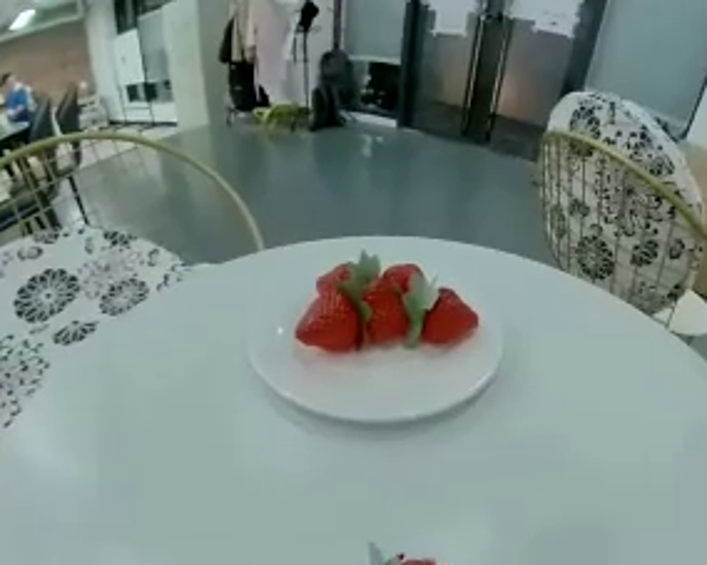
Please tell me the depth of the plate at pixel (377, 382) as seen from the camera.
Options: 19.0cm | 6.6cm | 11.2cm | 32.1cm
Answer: 19.0cm
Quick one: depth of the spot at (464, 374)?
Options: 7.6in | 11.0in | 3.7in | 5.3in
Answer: 7.6in
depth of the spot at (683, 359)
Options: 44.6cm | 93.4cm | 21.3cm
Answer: 21.3cm
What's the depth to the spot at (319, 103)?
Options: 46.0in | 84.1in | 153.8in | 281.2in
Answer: 153.8in
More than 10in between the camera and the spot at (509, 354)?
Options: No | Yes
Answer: No
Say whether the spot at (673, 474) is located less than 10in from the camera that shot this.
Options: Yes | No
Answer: Yes
